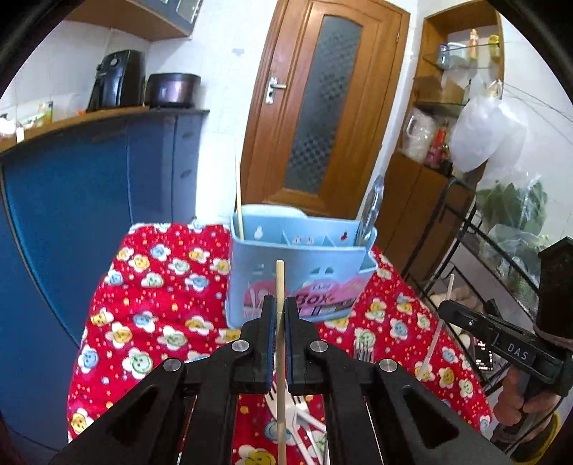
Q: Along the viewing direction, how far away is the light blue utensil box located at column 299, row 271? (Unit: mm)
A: 230 millimeters
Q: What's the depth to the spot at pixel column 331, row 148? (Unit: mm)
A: 1307 millimeters
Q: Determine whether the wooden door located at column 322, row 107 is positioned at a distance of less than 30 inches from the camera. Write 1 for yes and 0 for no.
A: 0
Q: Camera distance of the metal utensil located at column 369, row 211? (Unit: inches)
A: 11.2 inches
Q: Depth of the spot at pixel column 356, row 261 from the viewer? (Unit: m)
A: 0.246 meters
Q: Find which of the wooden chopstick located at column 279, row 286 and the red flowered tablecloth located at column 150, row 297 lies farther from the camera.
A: the red flowered tablecloth
